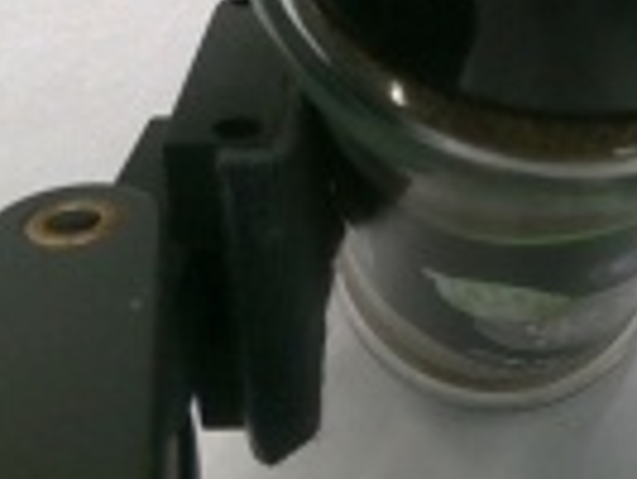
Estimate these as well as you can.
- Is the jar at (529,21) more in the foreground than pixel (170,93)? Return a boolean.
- True
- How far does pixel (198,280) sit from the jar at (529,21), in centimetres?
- About 2.9 cm.
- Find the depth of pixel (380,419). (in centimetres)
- About 13.4 cm.
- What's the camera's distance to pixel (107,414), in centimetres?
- About 4.4 cm.
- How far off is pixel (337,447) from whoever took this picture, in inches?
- About 5.2 in.
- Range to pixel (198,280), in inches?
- About 2.6 in.
